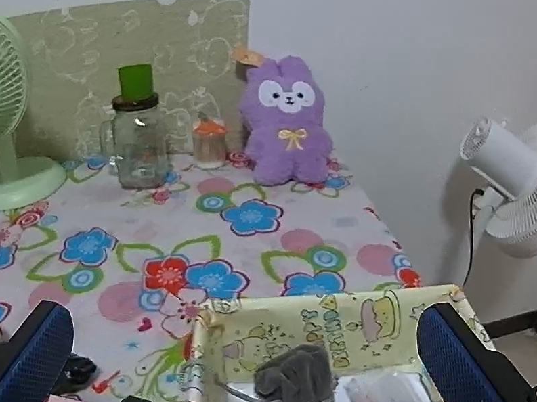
As for the pale yellow patterned fabric bin at (369, 329) and the purple plush bunny at (290, 143), the farther away is the purple plush bunny.
As the crow flies, the pale yellow patterned fabric bin at (369, 329) to the purple plush bunny at (290, 143) is thirty-eight centimetres.
The real width of the purple plush bunny at (290, 143) is roughly twelve centimetres.
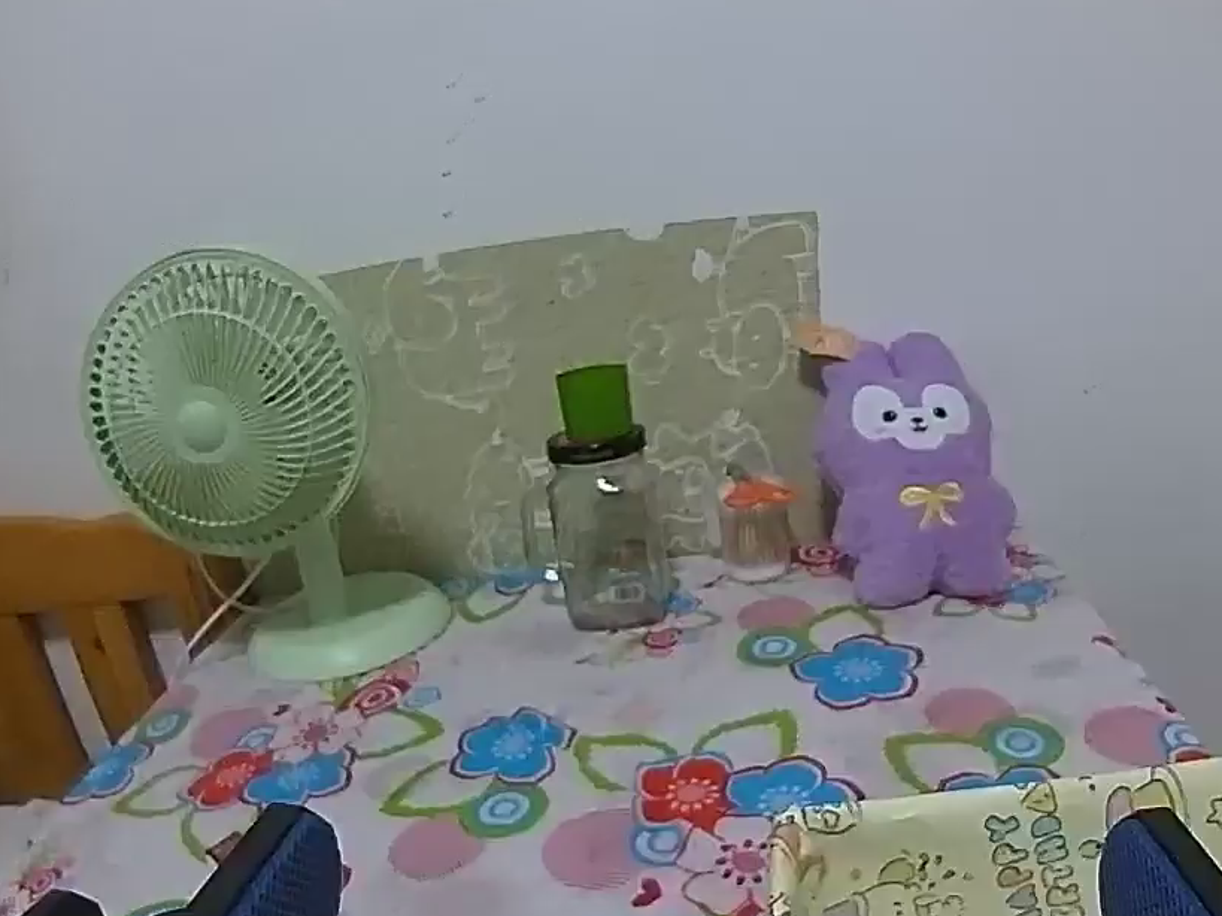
As for the purple plush toy at (903, 436) and the green fan at (223, 382), the farther away is the purple plush toy.
As the crow flies, the green fan at (223, 382) to the purple plush toy at (903, 436) is forty-seven centimetres.
The real width of the purple plush toy at (903, 436) is roughly twelve centimetres.
